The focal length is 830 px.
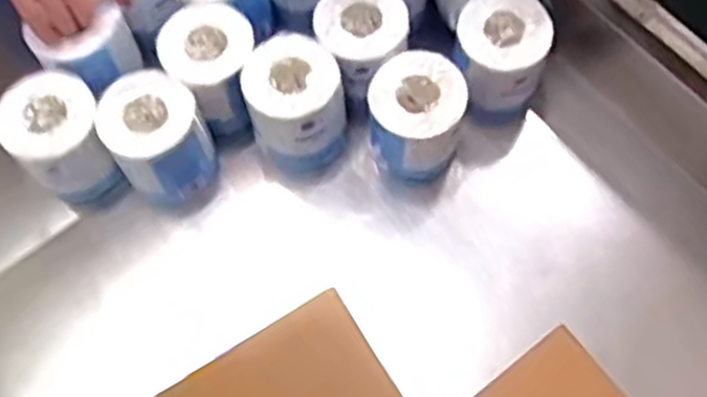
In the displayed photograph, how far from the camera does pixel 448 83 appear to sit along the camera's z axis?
84.7 centimetres

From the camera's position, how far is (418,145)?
2.741 ft

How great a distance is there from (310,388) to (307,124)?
27.4 centimetres

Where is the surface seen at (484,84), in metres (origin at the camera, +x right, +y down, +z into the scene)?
(0.141, -0.122, 0.893)

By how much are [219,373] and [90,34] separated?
1.302ft

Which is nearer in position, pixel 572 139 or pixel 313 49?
pixel 313 49

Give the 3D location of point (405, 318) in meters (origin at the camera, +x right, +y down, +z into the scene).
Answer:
(0.059, 0.135, 0.927)

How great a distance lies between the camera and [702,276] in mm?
987

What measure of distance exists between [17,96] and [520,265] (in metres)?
0.55

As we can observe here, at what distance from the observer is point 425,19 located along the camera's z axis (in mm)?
981

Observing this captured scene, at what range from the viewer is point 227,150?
3.189 feet

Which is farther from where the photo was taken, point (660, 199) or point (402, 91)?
point (660, 199)

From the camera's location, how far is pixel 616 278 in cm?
88.8

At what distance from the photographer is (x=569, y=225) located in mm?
876

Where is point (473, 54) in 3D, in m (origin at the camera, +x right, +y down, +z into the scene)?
(0.128, -0.151, 0.880)

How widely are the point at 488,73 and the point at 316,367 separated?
35.9cm

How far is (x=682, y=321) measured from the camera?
3.088 feet

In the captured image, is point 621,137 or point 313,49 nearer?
point 313,49

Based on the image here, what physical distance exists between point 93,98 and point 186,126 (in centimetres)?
10.6

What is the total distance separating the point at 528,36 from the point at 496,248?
0.23 metres

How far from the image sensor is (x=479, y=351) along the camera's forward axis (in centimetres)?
90.8
